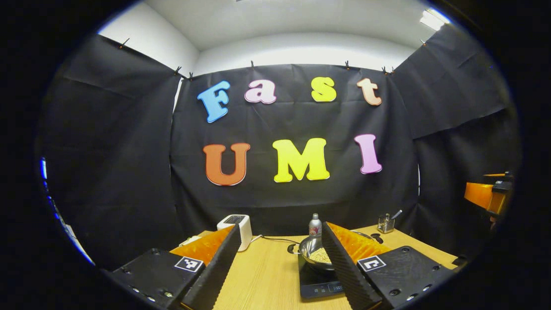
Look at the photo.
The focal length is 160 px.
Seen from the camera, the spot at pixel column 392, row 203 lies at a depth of 831 millimeters.
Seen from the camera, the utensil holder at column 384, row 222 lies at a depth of 631 millimeters.
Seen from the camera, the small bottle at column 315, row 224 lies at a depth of 611 millimeters.
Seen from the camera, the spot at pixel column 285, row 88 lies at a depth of 1069 millimeters.
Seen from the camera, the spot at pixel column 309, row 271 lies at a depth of 369 millimeters.
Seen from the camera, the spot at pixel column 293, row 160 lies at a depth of 981 millimeters.
